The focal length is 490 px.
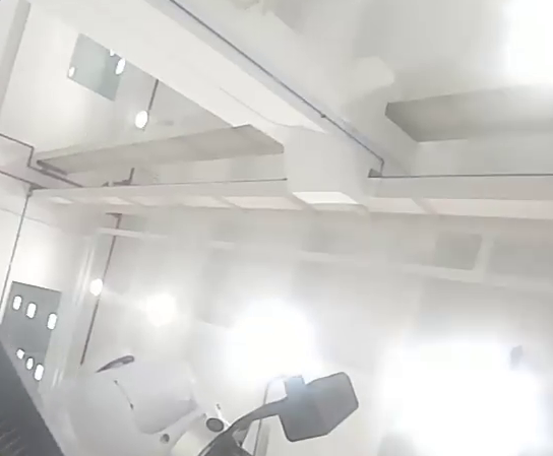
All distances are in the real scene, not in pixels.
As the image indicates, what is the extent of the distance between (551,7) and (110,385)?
5436mm

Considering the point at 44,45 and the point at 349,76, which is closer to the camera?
the point at 349,76

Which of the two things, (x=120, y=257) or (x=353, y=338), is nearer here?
(x=353, y=338)

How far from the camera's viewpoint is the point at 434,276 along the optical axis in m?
6.115

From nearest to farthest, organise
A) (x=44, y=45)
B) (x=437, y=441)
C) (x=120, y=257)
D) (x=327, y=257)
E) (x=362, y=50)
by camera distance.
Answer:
(x=437, y=441)
(x=362, y=50)
(x=327, y=257)
(x=44, y=45)
(x=120, y=257)

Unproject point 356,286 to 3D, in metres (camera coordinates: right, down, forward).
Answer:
(1.071, 0.782, 6.516)

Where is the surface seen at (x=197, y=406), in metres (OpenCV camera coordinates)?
(-0.065, 0.145, 0.379)

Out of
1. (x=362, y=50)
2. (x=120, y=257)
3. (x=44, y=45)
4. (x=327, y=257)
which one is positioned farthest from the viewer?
(x=120, y=257)

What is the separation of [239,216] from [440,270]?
3182mm

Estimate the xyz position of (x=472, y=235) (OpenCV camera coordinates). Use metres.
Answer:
(2.401, 0.087, 6.066)

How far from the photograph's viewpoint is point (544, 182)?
208.83 inches

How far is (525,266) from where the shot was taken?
218.44 inches

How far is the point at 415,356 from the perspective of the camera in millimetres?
5825

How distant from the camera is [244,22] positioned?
5.304 metres

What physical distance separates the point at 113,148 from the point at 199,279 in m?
2.385

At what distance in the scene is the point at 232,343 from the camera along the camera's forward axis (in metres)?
6.986

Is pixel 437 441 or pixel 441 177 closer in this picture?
pixel 437 441

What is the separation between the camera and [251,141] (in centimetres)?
702.1

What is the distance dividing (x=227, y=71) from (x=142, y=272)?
4.051 metres

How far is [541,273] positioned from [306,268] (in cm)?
295.6

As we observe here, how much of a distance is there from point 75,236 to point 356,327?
5.001m

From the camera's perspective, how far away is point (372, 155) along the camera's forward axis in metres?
6.859

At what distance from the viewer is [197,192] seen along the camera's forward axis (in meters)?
7.474
